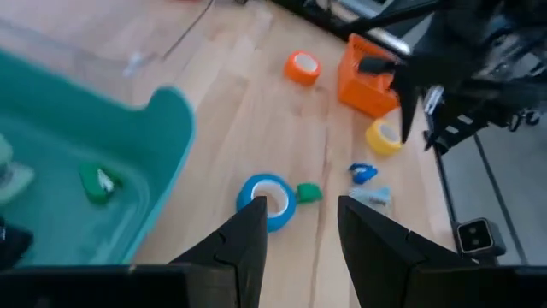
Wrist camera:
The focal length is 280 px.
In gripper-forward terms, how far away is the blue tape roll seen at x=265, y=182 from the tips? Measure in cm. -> 18.0 centimeters
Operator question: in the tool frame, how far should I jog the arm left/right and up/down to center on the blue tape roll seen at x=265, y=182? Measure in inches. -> 0.9 inches left, 3.0 inches down
